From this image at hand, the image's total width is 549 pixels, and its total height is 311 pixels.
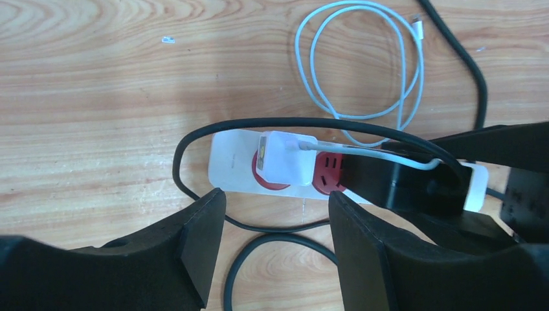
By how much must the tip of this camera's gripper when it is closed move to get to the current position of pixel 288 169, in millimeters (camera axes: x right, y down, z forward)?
(6, -12, 22)

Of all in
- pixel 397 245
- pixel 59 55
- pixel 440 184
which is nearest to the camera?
pixel 397 245

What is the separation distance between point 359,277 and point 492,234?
95 millimetres

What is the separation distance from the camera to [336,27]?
0.238 metres

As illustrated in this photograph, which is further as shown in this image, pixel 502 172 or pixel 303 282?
pixel 502 172

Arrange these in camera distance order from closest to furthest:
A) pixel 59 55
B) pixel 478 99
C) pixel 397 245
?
1. pixel 397 245
2. pixel 59 55
3. pixel 478 99

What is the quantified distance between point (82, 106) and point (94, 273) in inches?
7.78

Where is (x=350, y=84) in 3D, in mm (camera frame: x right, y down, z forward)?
(63, -65, 246)

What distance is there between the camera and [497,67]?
28.1cm

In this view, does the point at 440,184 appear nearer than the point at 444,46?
Yes

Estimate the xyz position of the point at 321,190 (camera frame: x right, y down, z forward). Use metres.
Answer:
(0.032, 0.025, 0.217)

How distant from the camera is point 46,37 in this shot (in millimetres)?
191

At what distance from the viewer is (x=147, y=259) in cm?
6.0

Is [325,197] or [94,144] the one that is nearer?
[94,144]

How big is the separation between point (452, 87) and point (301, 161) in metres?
0.198

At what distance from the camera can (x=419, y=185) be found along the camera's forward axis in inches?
6.22

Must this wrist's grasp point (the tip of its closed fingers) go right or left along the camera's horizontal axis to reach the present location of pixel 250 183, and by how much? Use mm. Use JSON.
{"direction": "left", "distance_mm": 22}

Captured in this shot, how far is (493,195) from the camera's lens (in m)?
0.292

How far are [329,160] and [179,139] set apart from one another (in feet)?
0.387

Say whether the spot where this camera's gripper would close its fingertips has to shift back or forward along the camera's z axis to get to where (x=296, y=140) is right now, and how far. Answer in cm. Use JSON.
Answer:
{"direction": "forward", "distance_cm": 1.9}

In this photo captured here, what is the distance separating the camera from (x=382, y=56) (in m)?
0.251

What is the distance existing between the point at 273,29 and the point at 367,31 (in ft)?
0.278

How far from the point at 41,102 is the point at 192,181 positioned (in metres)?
0.118

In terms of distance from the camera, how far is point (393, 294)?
0.217 feet

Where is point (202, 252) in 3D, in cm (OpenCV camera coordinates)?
(-2.9, 3.5, 10.3)

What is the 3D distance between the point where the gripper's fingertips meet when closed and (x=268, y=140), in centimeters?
3.4

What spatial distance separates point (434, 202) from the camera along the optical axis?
0.528ft
